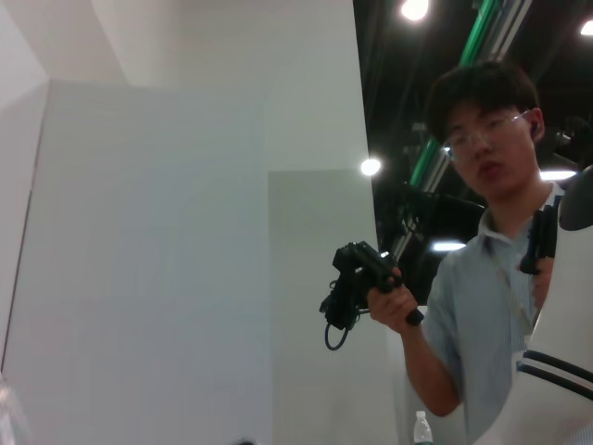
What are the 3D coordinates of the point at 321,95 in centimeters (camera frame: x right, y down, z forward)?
(13.2, -54.8, 237.4)

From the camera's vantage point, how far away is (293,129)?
2.292m

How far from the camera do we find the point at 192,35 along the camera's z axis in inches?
95.75

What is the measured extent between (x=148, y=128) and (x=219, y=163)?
5.52 inches

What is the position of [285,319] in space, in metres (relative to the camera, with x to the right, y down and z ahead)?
(-0.016, 0.329, 1.969)

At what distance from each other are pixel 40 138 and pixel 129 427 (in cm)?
49.8

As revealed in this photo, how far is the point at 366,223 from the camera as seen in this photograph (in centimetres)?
215.3

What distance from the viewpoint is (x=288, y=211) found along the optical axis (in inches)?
84.18

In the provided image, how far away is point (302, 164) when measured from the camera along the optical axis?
7.314 feet

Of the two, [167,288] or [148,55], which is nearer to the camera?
[167,288]

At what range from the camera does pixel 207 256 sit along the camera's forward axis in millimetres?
918

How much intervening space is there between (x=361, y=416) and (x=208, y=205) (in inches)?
46.71

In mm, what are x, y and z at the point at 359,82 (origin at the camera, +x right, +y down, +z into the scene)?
(298, -614, 2426)

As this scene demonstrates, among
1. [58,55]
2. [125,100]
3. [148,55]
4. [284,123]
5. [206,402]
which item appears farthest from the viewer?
[284,123]

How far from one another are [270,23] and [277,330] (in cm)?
137.6

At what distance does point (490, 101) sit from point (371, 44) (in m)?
4.046

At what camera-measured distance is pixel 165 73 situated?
2172 mm

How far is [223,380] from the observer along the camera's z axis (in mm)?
840

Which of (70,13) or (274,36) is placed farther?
(274,36)

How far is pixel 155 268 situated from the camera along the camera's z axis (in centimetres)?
89.7

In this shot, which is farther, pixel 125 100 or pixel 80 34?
pixel 80 34

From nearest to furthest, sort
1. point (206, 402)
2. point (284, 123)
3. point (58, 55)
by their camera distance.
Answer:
point (206, 402)
point (58, 55)
point (284, 123)

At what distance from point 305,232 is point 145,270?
1.251 m
